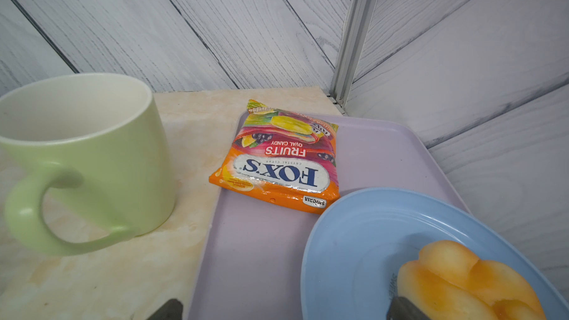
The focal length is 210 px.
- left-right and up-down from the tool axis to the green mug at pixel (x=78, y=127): left: 16 cm; up: 5 cm
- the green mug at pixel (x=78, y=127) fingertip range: 19 cm
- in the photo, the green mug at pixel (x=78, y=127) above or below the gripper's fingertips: above
